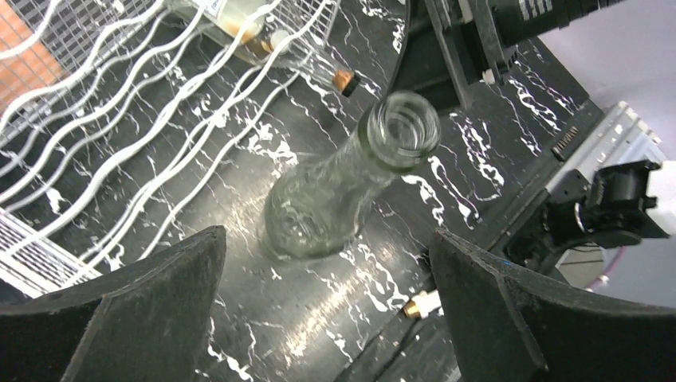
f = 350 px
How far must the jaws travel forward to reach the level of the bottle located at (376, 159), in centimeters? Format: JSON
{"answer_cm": 1.2}
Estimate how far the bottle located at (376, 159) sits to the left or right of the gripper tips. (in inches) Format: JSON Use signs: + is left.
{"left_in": -0.8}
